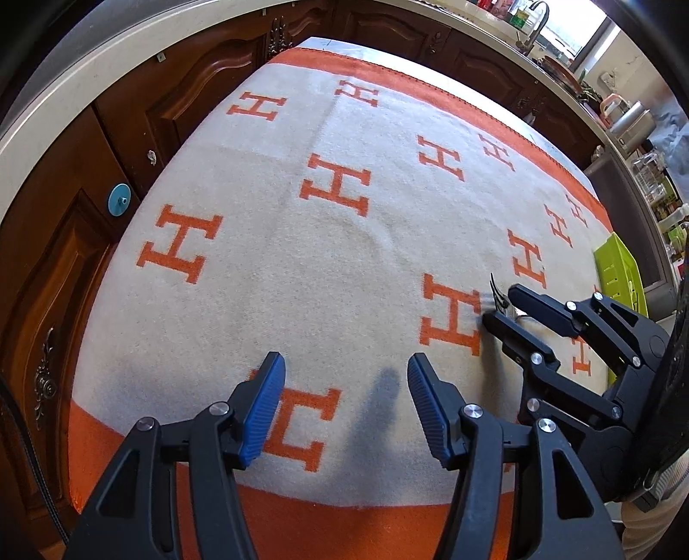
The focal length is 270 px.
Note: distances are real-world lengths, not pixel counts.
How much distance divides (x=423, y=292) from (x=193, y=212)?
0.502 feet

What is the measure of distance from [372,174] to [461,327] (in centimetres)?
12.4

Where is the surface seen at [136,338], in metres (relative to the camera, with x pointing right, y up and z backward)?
(-0.113, -0.025, -0.112)

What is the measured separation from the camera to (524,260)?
0.191m

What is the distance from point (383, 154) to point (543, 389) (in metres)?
0.199

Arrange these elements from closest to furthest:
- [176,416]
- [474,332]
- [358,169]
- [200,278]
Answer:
[176,416] → [200,278] → [474,332] → [358,169]

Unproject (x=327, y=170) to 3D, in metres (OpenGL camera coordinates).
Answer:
(-0.011, 0.086, -0.173)

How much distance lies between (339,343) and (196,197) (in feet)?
0.427

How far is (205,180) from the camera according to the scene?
0.497 ft

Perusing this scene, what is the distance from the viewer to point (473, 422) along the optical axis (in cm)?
7.0

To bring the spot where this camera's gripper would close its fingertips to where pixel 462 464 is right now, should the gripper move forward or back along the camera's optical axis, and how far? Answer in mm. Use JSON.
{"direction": "back", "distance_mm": 68}

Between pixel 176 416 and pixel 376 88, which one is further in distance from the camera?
pixel 376 88

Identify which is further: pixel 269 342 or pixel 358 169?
pixel 358 169

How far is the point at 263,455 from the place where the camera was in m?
0.109

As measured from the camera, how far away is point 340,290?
14.6 centimetres

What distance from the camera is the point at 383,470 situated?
117 millimetres

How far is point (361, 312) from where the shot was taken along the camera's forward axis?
5.68 inches

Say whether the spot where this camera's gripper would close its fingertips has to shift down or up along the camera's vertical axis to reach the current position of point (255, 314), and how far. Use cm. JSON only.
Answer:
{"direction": "up", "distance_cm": 2.3}

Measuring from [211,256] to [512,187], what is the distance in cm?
28.8

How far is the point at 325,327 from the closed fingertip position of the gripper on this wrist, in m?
0.020

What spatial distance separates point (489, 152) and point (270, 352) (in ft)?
0.993

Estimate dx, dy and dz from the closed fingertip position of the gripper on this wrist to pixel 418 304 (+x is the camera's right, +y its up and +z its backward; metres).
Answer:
(0.046, 0.028, -0.023)

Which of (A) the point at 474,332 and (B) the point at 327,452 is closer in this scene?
(B) the point at 327,452

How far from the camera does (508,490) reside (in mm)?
122

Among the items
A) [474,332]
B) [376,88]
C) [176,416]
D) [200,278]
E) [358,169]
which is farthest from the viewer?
[376,88]

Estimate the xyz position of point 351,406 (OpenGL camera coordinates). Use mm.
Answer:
(4, -58, -126)

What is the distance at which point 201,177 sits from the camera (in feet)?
0.499
